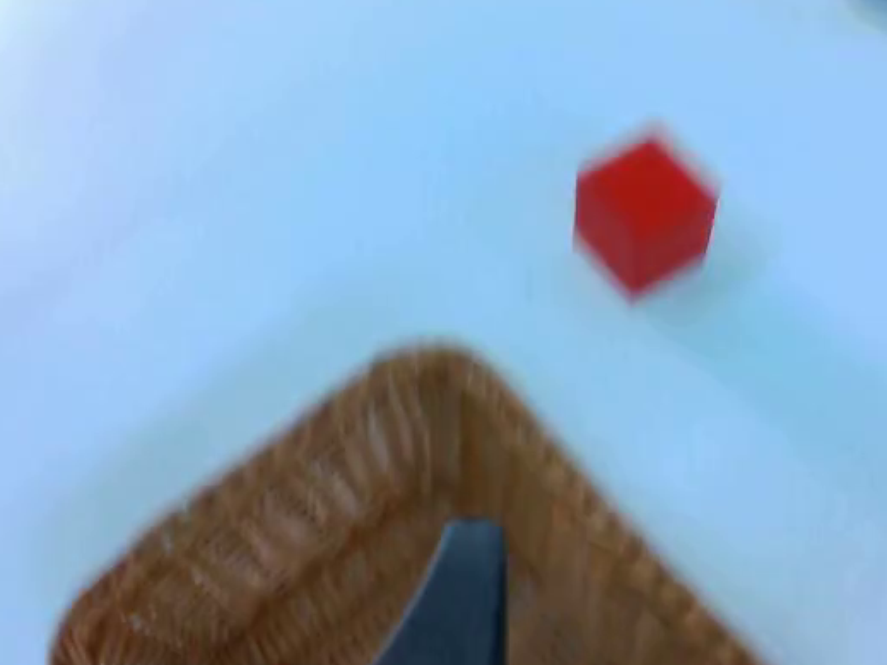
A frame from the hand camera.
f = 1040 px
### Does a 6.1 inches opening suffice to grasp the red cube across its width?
Yes

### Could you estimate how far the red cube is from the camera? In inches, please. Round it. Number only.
19

